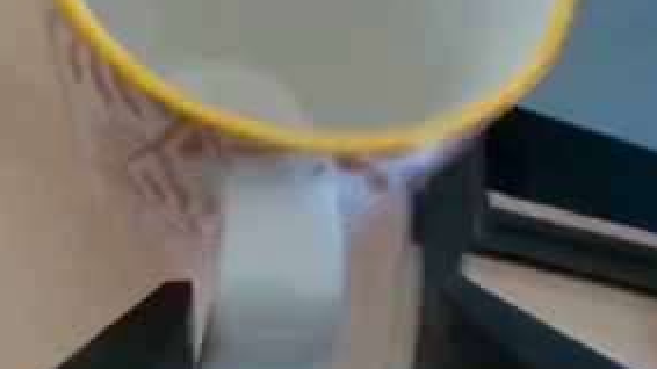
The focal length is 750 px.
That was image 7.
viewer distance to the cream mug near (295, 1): 15.6 cm
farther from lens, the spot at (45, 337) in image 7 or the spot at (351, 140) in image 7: the spot at (45, 337) in image 7
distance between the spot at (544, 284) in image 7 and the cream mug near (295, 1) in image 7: 27.1 cm
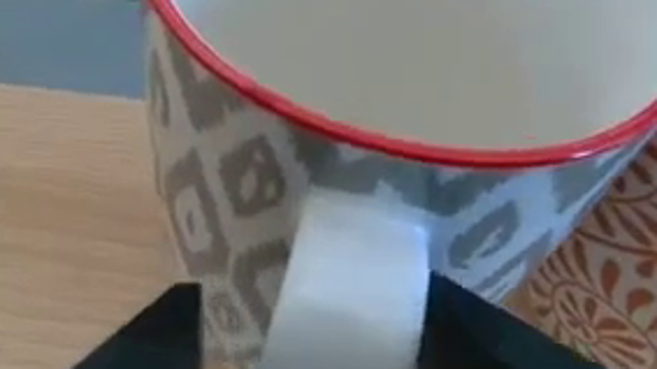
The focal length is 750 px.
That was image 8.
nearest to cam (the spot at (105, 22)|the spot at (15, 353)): the spot at (15, 353)
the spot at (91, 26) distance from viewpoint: 152.3 cm
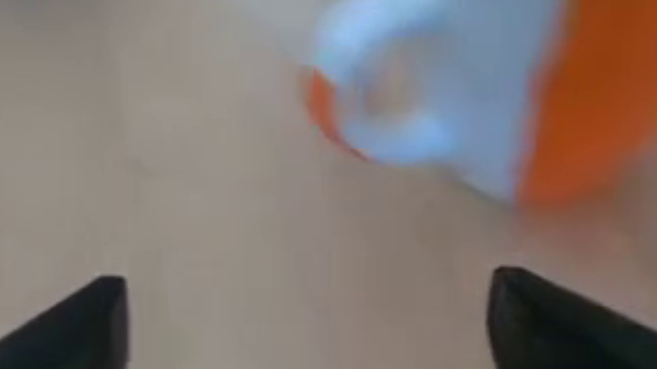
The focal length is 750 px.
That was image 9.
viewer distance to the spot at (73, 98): 28.8 cm
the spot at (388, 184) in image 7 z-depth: 11.5 cm
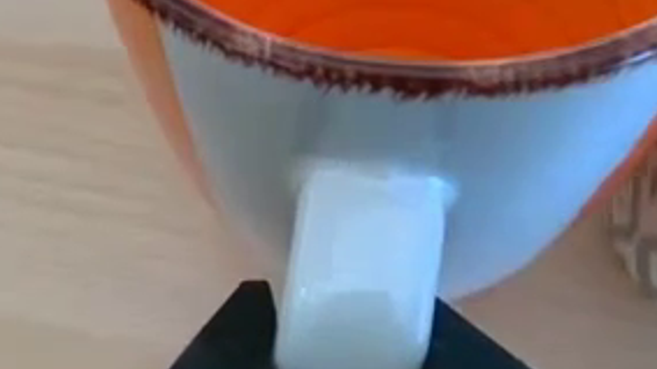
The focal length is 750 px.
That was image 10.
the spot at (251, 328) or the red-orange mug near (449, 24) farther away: the red-orange mug near (449, 24)
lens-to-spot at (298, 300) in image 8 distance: 8.7 cm
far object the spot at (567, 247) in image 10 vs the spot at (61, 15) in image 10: the spot at (61, 15) in image 10
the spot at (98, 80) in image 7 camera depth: 10.0 cm
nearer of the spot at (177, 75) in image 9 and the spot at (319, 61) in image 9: the spot at (319, 61) in image 9
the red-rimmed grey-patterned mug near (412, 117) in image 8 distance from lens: 14.7 cm
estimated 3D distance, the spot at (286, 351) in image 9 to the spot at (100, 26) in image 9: 17.0 cm
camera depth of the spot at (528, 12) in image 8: 13.9 cm
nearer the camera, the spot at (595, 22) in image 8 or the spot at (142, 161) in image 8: the spot at (595, 22) in image 8
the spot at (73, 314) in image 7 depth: 17.7 cm
